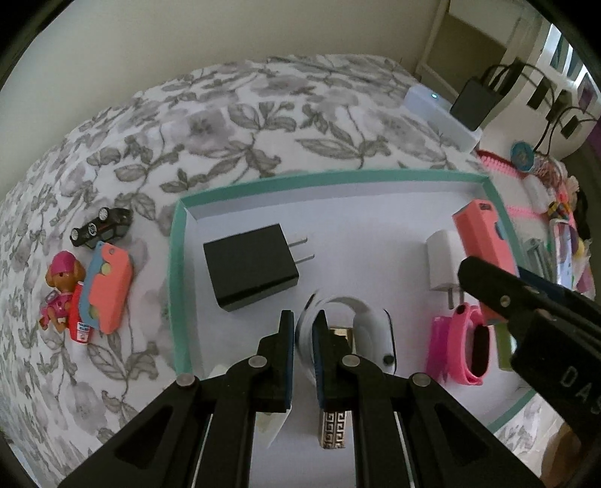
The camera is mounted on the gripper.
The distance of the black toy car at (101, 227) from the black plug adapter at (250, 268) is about 14.7cm.
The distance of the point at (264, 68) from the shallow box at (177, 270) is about 32.5cm.
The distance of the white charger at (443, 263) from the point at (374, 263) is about 5.3cm.
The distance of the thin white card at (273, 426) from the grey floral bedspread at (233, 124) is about 26.7cm.
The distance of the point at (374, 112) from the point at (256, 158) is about 15.8cm.
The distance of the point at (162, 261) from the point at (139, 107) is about 28.8cm.
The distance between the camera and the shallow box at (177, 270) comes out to 13.8cm.
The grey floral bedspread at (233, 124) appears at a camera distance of 21.1cm.
